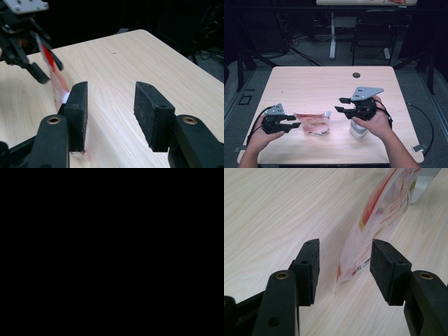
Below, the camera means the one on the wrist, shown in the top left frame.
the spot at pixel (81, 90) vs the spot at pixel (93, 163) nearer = spot at pixel (81, 90)
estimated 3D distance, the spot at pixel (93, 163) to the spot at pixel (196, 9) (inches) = 58.1
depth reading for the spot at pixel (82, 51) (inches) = 21.3
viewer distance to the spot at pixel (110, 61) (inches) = 20.3
